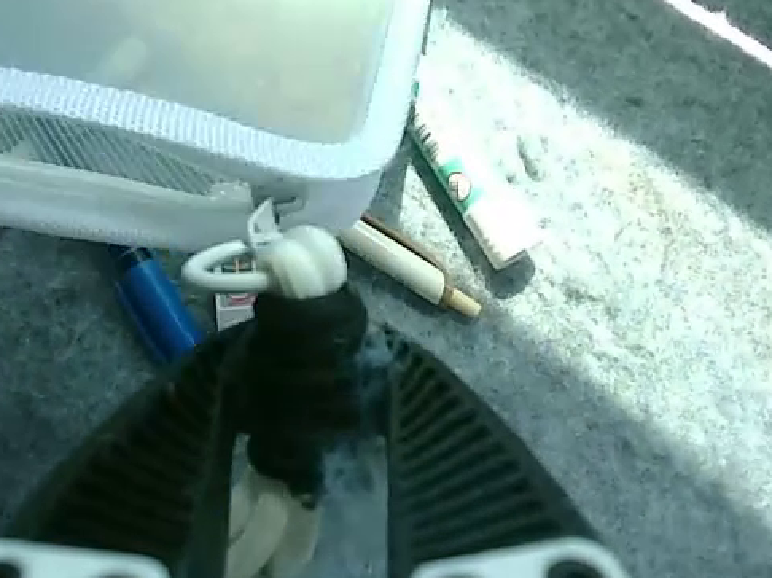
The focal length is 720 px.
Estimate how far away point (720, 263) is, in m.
0.26
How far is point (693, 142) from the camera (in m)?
0.28
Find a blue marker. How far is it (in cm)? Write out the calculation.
Location: (148, 295)
Endpoints: (127, 310), (174, 284)
Apparent size = sqrt((174 - 127)^2 + (310 - 284)^2) = 54 px
True size: about 1.6 cm
Distance from the camera = focal length * true size / apparent size = 720 * 1.6 / 54 = 21.3 cm
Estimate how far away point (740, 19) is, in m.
0.30
